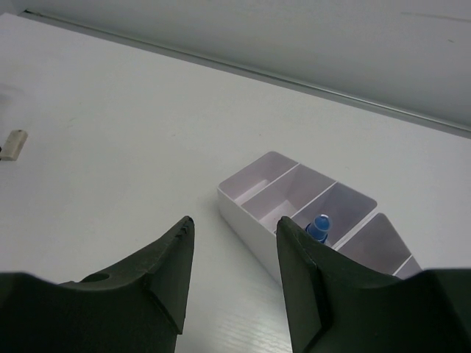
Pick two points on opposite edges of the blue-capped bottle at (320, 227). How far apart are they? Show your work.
Real size ≈ 1.8 cm
Opposite edges: (313, 220), (327, 234)
Apparent size = √((327 - 313)² + (234 - 220)²) = 20 px
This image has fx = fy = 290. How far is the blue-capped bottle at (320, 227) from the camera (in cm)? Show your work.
Depth = focal length · real size / apparent size = 290 · 1.8 / 20 = 26.1 cm
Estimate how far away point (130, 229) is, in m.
0.39
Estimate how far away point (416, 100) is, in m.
0.54
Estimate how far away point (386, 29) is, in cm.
47.0
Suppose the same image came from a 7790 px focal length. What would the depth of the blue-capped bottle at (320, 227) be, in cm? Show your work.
Depth = focal length · real size / apparent size = 7790 · 1.8 / 20 = 701.1 cm
